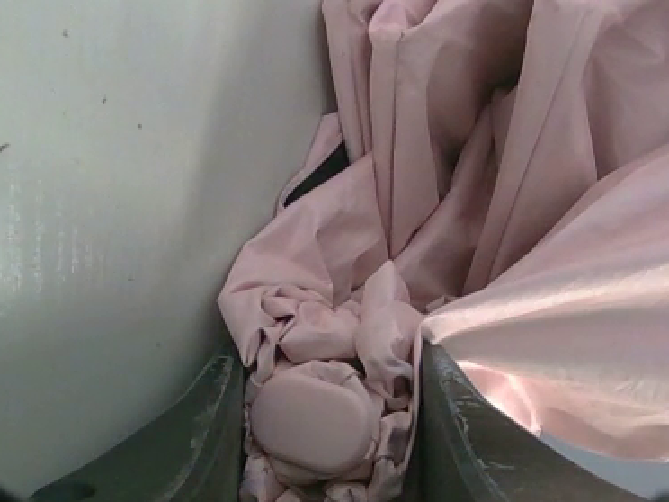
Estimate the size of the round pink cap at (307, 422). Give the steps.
Actual size ≈ 2.2 cm
Edges: (253, 407), (371, 440)
Apparent size = √((371 - 253)² + (440 - 407)²) = 123 px
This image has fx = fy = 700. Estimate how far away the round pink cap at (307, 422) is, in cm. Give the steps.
Distance = focal length · actual size / apparent size = 700 · 2.2 / 123 = 12.5 cm
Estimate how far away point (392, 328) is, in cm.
13.8
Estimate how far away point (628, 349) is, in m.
0.151
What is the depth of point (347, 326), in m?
0.141
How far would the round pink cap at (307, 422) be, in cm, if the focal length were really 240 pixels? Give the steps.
Distance = focal length · actual size / apparent size = 240 · 2.2 / 123 = 4.3 cm
